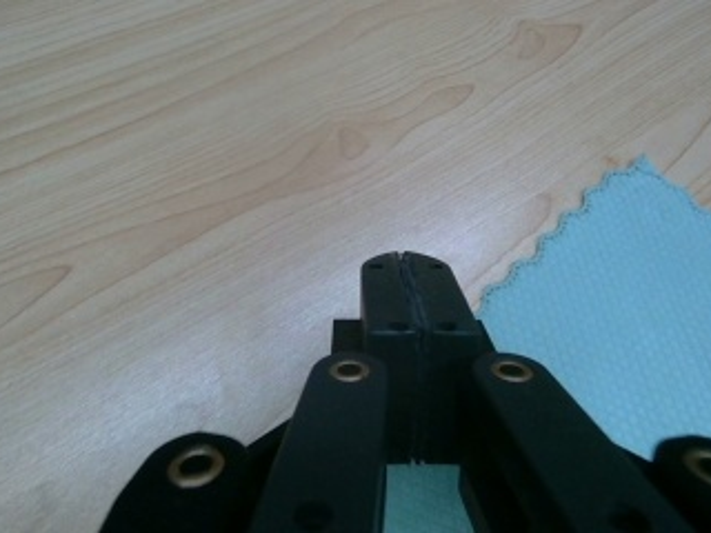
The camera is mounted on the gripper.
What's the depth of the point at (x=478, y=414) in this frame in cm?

7.3

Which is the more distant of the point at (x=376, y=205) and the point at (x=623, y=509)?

point at (x=376, y=205)

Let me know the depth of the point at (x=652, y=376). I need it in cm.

14.3

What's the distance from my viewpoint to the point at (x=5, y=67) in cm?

19.4

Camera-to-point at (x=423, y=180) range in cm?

17.4

